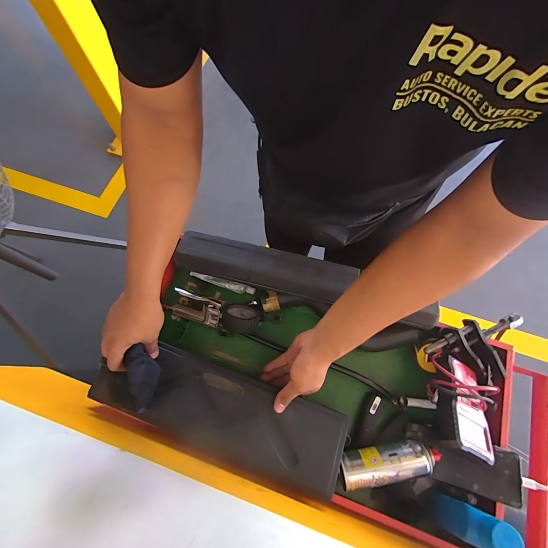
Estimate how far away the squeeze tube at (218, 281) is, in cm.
58.6
